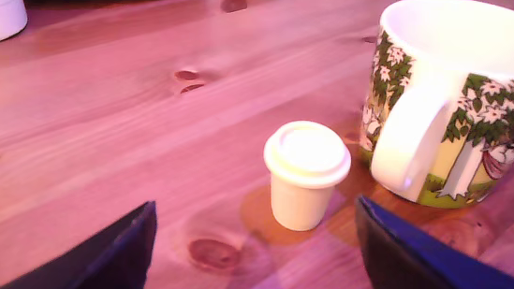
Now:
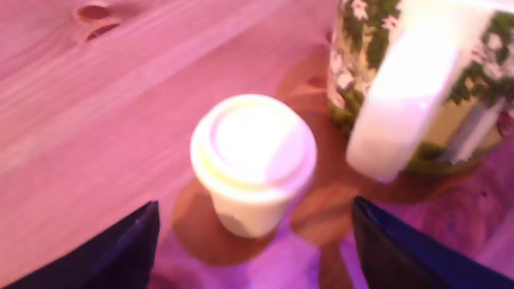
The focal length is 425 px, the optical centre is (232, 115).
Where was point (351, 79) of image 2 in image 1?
[378, 125]
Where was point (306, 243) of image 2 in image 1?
[339, 240]
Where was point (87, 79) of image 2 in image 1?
[180, 116]
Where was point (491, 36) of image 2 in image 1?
[469, 90]
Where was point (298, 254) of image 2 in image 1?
[331, 246]
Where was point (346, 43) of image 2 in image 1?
[375, 99]
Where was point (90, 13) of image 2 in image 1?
[183, 75]
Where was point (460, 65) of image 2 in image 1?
[450, 111]
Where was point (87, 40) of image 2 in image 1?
[181, 92]
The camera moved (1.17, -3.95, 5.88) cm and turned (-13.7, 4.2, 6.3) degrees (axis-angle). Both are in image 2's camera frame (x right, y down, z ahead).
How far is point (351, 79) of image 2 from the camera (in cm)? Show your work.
Same point in image 1: (378, 125)
Lens distortion: small
With the camera's turn undone = (378, 125) rotated by (13.7, -4.2, -6.3) degrees = (342, 8)
Disparity in y = 8 - 79 = -71 px
Pixels from centre = 8 - 115 = -107 px
Depth = (focal length × move down - pixels from centre × move ahead) / disparity = (425 × (-3.95) - (-107) × 5.88) / (-71) = (-1678.75 - (-629.16)) / (-71) = -1049.59 / (-71) = 14.8 cm
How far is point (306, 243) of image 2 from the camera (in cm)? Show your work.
Same point in image 1: (339, 240)
Lens distortion: small
With the camera's turn undone = (339, 240) rotated by (13.7, -4.2, -6.3) degrees = (310, 124)
Disparity in y = 124 - 243 = -119 px
Pixels from centre = 124 - 115 = 9 px
Depth = (focal length × move down - pixels from centre × move ahead) / disparity = (425 × (-3.95) - 9 × 5.88) / (-119) = (-1678.75 - 52.92) / (-119) = -1731.67 / (-119) = 14.6 cm
